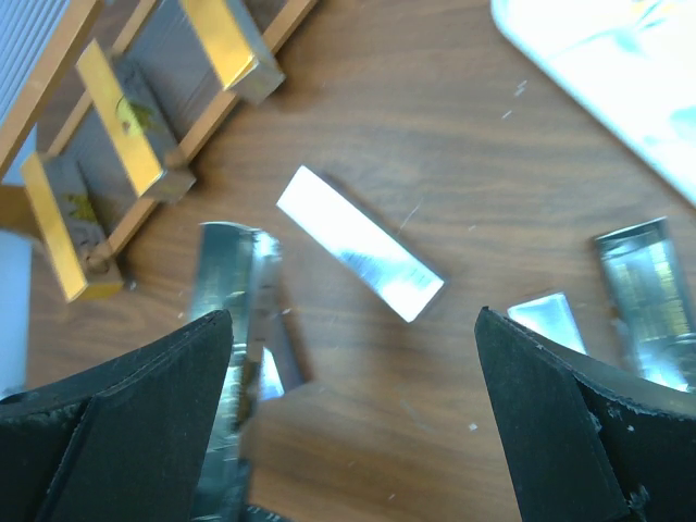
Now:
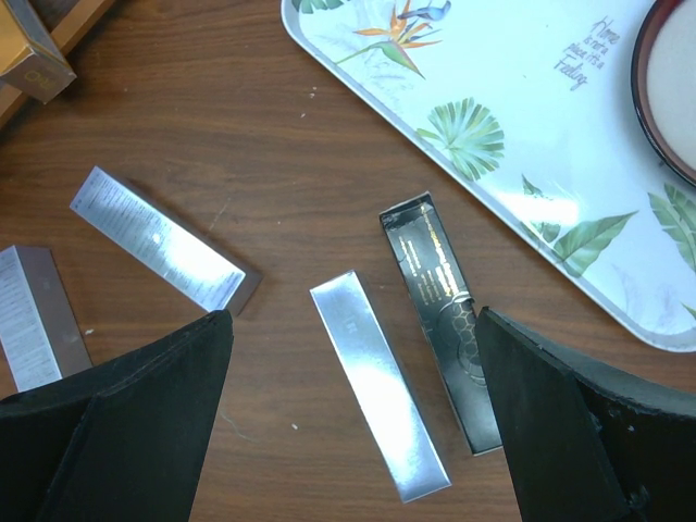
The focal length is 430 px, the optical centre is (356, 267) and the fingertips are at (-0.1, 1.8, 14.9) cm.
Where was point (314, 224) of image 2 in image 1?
[511, 232]
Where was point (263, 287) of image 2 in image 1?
[451, 291]
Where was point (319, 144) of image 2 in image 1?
[522, 147]
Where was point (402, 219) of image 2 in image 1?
[626, 246]
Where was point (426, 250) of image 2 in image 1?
[652, 283]
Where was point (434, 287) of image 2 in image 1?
[659, 323]
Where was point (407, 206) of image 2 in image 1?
[633, 232]
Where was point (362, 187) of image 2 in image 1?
[569, 197]
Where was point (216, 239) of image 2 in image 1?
[407, 239]
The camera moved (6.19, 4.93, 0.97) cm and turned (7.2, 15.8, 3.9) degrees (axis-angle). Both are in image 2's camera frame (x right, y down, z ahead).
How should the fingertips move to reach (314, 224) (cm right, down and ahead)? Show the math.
Match in image 1: (511, 232)
Lens distortion: small
Corrected for the turn = (511, 232) rotated by (-7.2, -15.8, -3.9) degrees = (385, 281)
Parallax in x = 385 - 314 = 71 px
Pixels from centre = 385 - 356 = 29 px
Depth = (focal length * move right - pixels from centre * move ahead) / parallax = (430 * 6.19 - 29 * 0.97) / 71 = (2661.7 - 28.13) / 71 = 2633.57 / 71 = 37.1 cm
Right of the camera = (x - centre x) * depth / focal length = (314 - 356) * 37.1 / 430 = -3.6 cm
Down from the camera = (y - centre y) * depth / focal length = (224 - 267) * 37.1 / 430 = -3.7 cm
From the fingertips = (right, down, depth) - fingertips = (-3.6, -3.7, 37.1) - (-0.1, 1.8, 14.9) = (-3.5, -5.5, 22.2) cm
Is that point where the fingertips would close? no
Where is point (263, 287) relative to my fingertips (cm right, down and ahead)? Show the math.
Match in image 1: (451, 291)
Lens distortion: small
Corrected for the turn = (451, 291) rotated by (-7.2, -15.8, -3.9) degrees = (335, 343)
Parallax in x = 335 - 263 = 72 px
Pixels from centre = 335 - 356 = -21 px
Depth = (focal length * move right - pixels from centre * move ahead) / parallax = (430 * 6.19 - (-21) * 0.97) / 72 = (2661.7 - (-20.37)) / 72 = 2682.07 / 72 = 37.3 cm
Right of the camera = (x - centre x) * depth / focal length = (263 - 356) * 37.3 / 430 = -8.1 cm
Down from the camera = (y - centre y) * depth / focal length = (287 - 267) * 37.3 / 430 = 1.7 cm
From the fingertips = (right, down, depth) - fingertips = (-8.1, 1.7, 37.3) - (-0.1, 1.8, 14.9) = (-8.0, -0.1, 22.4) cm
Is that point where the fingertips would close? no
